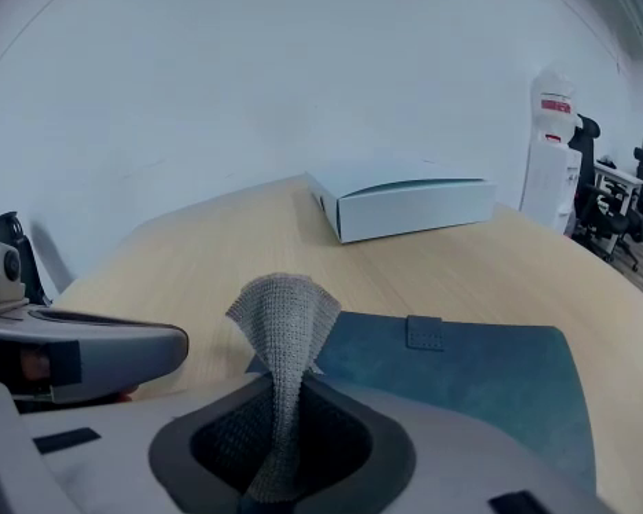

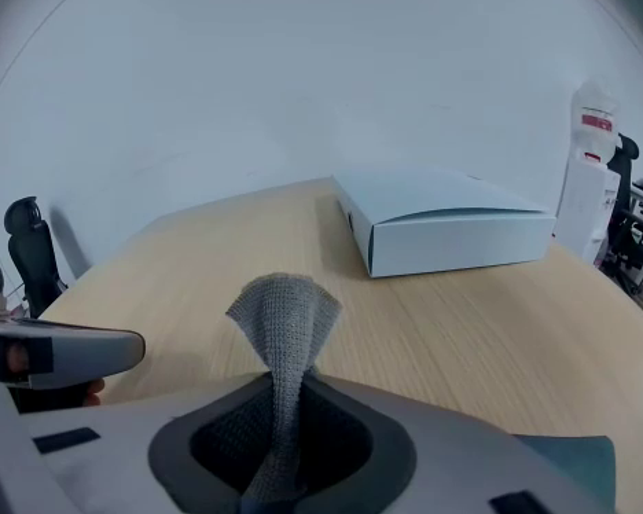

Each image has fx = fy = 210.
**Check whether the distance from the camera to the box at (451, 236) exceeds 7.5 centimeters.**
yes

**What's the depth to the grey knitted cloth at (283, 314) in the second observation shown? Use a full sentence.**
By my estimate, the grey knitted cloth at (283, 314) in the second observation shown is 9.8 centimeters from the camera.

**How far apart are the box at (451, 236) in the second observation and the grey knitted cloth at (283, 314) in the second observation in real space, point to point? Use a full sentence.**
The straight-line distance between the box at (451, 236) in the second observation and the grey knitted cloth at (283, 314) in the second observation is 17.4 centimeters.

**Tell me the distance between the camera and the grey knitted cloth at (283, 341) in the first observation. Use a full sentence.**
The distance from the camera to the grey knitted cloth at (283, 341) in the first observation is 9.3 centimeters.

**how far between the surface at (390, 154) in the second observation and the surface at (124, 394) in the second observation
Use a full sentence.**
The surface at (124, 394) in the second observation lies at a distance from the surface at (390, 154) in the second observation of about 97.6 centimeters.

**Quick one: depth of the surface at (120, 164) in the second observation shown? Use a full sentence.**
By my estimate, the surface at (120, 164) in the second observation shown is 65.2 centimeters from the camera.

